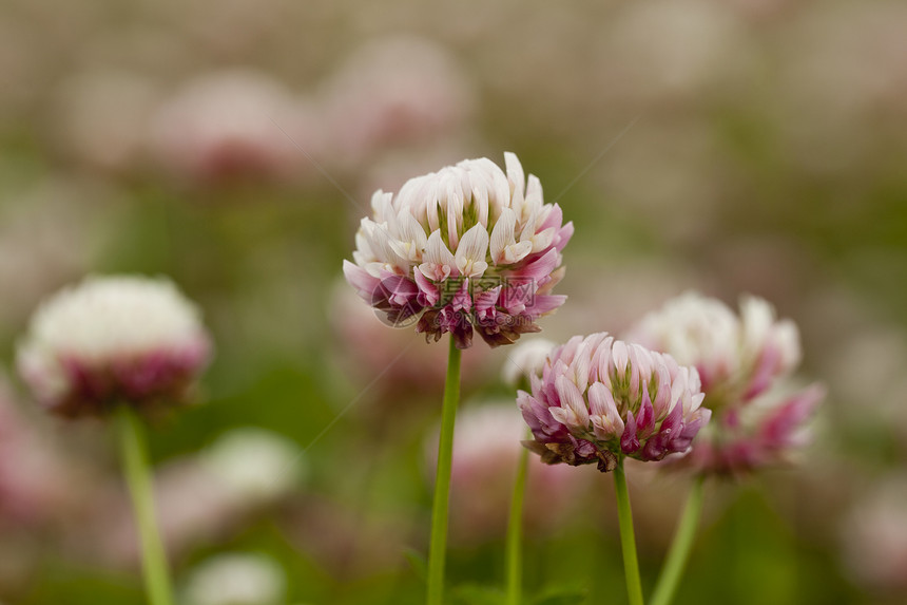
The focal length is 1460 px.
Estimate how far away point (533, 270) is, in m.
0.147
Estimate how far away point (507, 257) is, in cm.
14.4
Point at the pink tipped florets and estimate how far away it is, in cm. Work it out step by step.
Pixel: (462, 252)
Opposite edges: (344, 263), (565, 244)
Apparent span = sqrt((565 - 344)^2 + (263 - 244)^2) = 222 px
True span: about 2.2 cm
Distance = focal length * true span / apparent span = 1460 * 2.2 / 222 = 14.5 cm
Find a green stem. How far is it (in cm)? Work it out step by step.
Pixel: (443, 481)
Opposite edges: (432, 604), (451, 336)
Apparent span = sqrt((451 - 432)^2 + (604 - 336)^2) = 269 px
True span: about 2.6 cm
Distance = focal length * true span / apparent span = 1460 * 2.6 / 269 = 14.1 cm
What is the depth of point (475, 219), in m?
0.146
